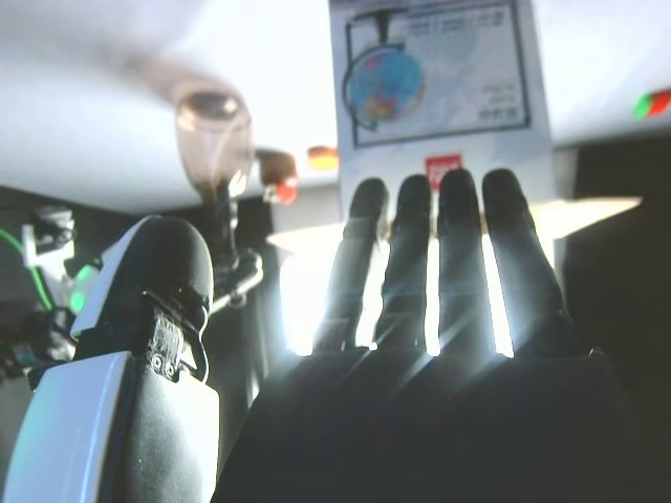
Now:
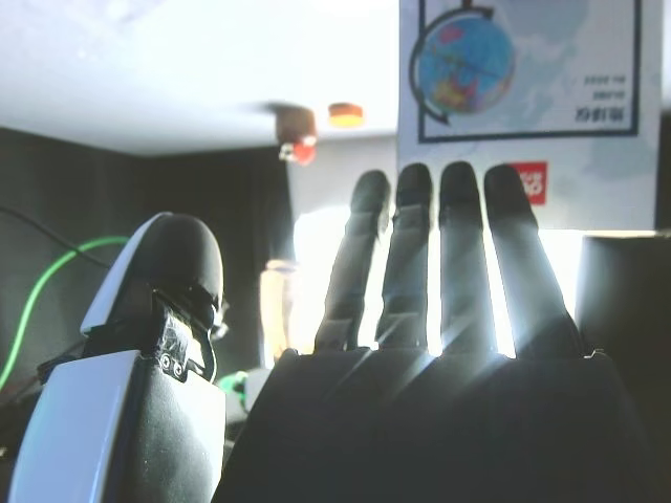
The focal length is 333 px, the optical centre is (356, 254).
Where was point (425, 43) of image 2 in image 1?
[353, 73]
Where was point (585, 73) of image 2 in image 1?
[482, 84]
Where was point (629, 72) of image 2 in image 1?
[517, 81]
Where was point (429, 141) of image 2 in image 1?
[362, 146]
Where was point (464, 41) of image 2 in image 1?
[384, 69]
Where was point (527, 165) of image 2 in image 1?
[445, 158]
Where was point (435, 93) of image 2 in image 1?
[364, 109]
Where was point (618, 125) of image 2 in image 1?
[513, 121]
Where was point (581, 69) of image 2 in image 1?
[478, 81]
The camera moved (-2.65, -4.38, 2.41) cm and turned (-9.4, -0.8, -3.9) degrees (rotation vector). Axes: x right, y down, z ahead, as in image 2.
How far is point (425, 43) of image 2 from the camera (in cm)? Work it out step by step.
Same point in image 1: (353, 73)
Lens distortion: small
Without the rotation = (353, 73) rotated by (9.4, 0.8, 3.9) degrees = (373, -5)
Shift in x = 373 − 425 = -52 px
Pixels from centre = 373 − 356 = 17 px
Depth = (focal length × move right − pixels from centre × move ahead) / shift = (333 × (-2.65) − 17 × 2.41) / (-52) = (-882.45 − 40.97) / (-52) = -923.42 / (-52) = 17.8 cm
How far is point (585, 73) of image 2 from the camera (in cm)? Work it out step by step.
Same point in image 1: (482, 84)
Lens distortion: too large to triangulate
Estimated depth ≈ 16.8 cm
